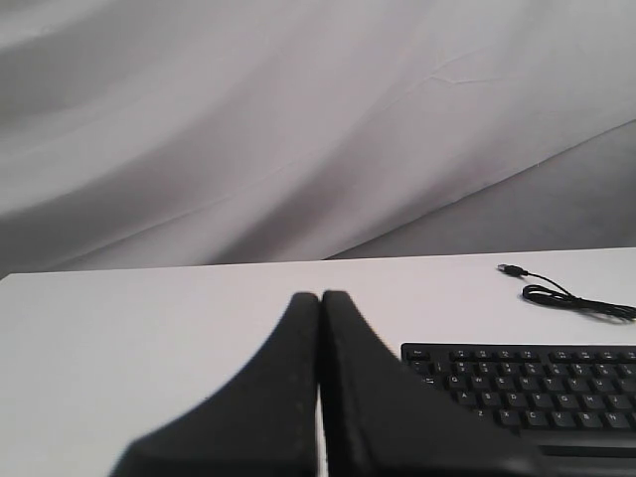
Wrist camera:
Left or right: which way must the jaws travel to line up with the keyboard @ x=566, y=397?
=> Right.
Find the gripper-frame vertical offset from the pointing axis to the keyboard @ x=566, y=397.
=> Down: 5.2 in.
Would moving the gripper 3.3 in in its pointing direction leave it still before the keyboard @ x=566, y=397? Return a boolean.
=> True
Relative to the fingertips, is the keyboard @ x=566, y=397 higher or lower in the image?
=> Lower.
